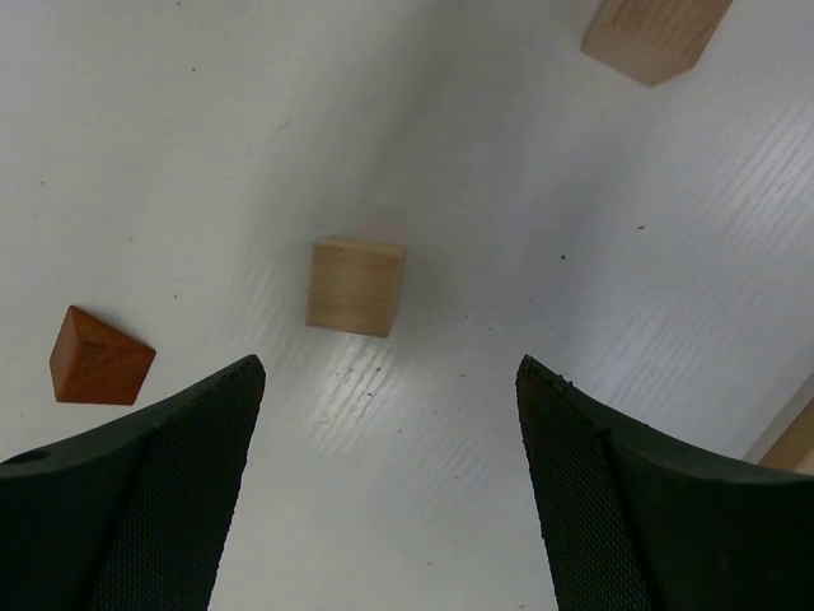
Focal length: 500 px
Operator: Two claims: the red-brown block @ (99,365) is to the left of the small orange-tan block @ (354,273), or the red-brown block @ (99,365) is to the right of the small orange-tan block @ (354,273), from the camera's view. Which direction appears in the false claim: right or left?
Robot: right
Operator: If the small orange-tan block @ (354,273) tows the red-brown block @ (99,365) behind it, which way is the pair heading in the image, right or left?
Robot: right
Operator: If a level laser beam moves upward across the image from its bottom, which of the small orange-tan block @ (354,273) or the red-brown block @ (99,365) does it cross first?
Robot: the red-brown block
